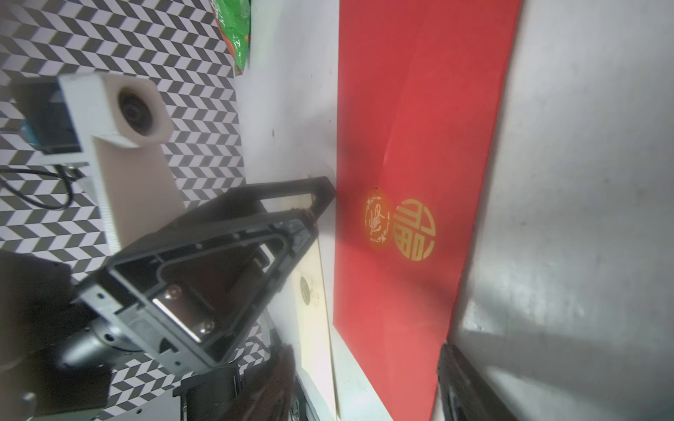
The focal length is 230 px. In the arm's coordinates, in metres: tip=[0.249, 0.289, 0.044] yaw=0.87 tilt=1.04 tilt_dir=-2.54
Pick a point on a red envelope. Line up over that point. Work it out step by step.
Red envelope: pixel (424, 53)
Where the gripper would land: (414, 325)
Error right in the image ≈ -0.002 m
Error up in the image ≈ 0.108 m
Image right, in the arm's axes = (cos(yaw), sin(yaw)) = (cos(0.87), sin(0.87)) = (0.645, 0.764)
Image up, in the arm's axes = (-sin(yaw), cos(yaw)) = (-0.764, 0.645)
Move = error right · image right + error up · image up = -0.002 · (0.645, 0.764) + 0.108 · (-0.764, 0.645) = (-0.084, 0.068) m
Goal = tip + move = (0.249, 0.289) + (-0.084, 0.068) = (0.165, 0.357) m
Length of the move = √((-0.084)² + 0.068²) = 0.108 m
Lined up before the move (within 0.02 m)? 0.108 ≥ 0.02, so no
